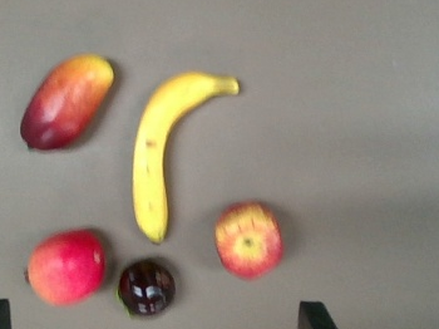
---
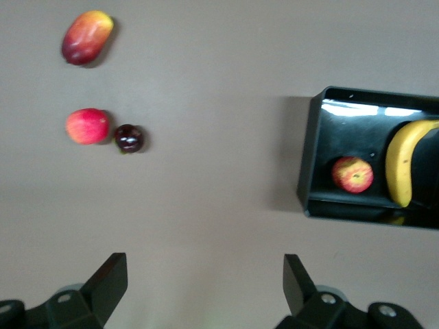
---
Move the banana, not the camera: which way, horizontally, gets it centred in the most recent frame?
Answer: left
